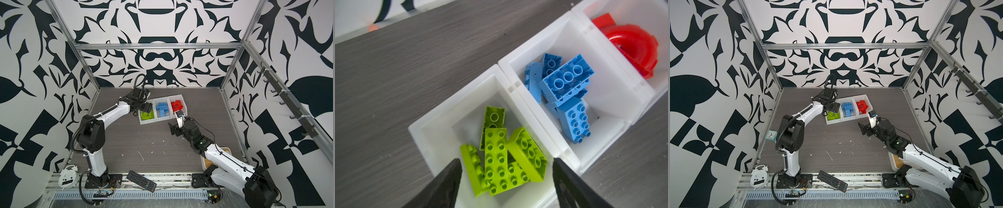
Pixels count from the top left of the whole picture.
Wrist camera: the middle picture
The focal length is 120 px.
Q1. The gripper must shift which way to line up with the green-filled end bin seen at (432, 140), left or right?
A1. left

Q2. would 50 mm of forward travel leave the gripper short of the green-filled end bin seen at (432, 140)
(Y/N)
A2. N

